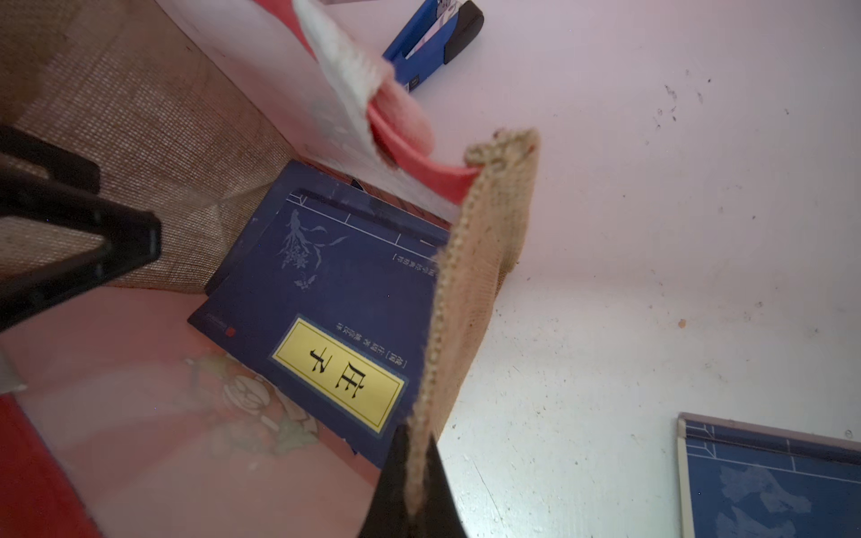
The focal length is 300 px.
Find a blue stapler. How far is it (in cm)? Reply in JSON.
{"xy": [444, 27], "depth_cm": 35.3}
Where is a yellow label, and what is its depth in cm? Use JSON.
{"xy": [363, 387], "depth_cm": 20.0}
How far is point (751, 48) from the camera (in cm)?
32.0
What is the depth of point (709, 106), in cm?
31.1
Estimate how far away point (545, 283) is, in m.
0.294
